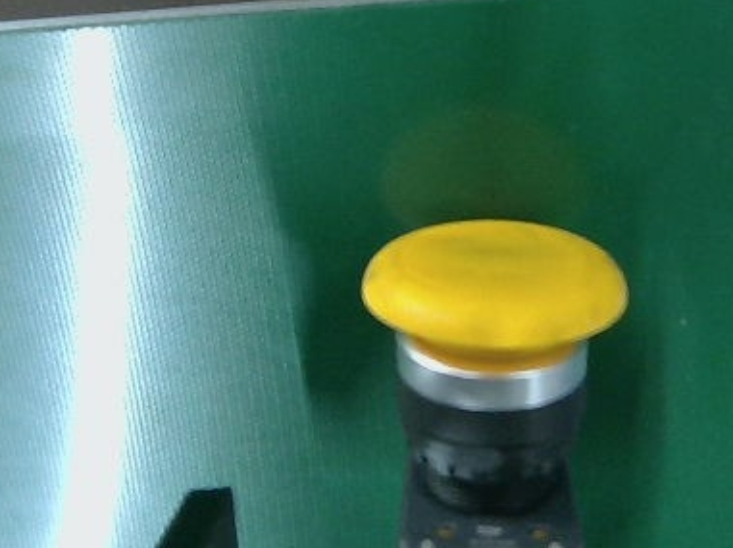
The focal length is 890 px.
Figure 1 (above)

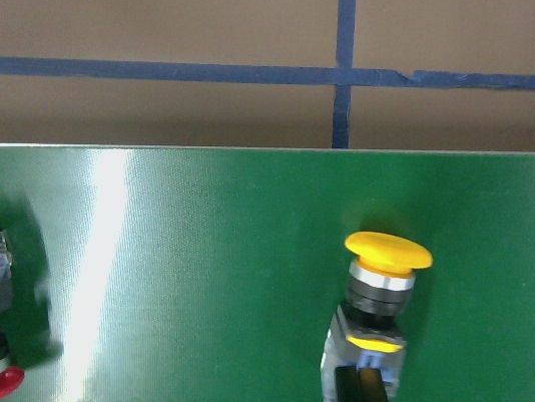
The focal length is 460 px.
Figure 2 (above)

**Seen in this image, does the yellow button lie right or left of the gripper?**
right

